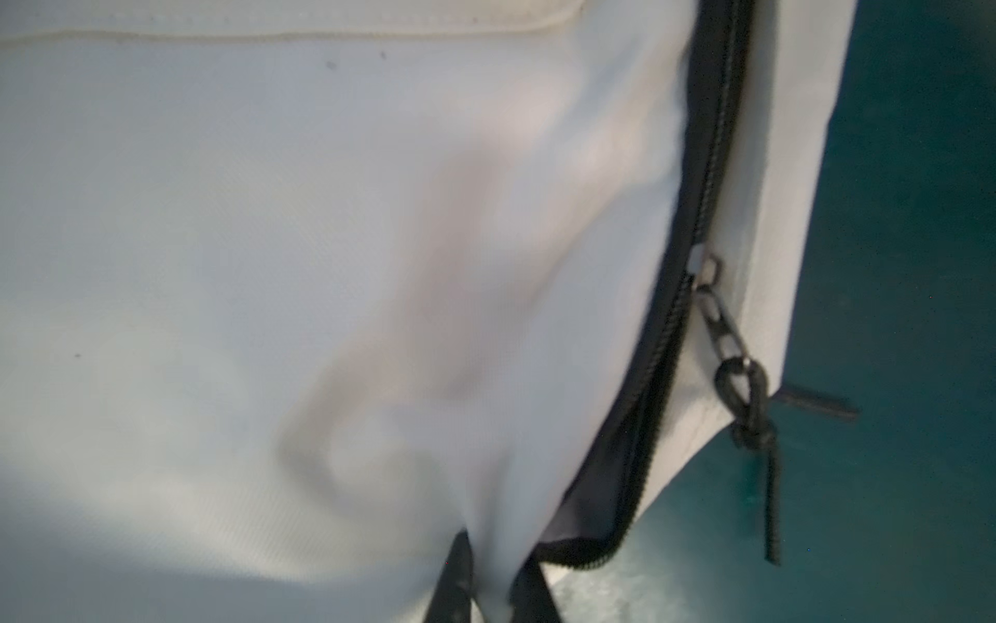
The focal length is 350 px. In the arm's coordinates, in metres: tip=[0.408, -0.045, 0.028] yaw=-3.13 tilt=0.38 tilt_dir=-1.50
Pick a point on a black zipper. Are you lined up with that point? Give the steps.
Black zipper: at (631, 429)
Spot straight below the gripper: (493, 526)
Gap right in the image ≈ 0.038 m
Gap up in the image ≈ 0.024 m
Image right, in the arm's axes = (cos(yaw), sin(yaw)) = (cos(-3.13), sin(-3.13)) = (-1.000, -0.012)
Image up, in the arm's axes = (-sin(yaw), cos(yaw)) = (0.012, -1.000)
Move = gap right * image right + gap up * image up = 0.038 * (-1.000, -0.012) + 0.024 * (0.012, -1.000) = (-0.038, -0.024) m
Goal = tip + move = (0.408, -0.045) + (-0.038, -0.024) = (0.370, -0.069) m
Length of the move = sqrt((-0.038)^2 + (-0.024)^2) = 0.045 m
Lined up (within 0.02 m)? 0.045 >= 0.02, so no
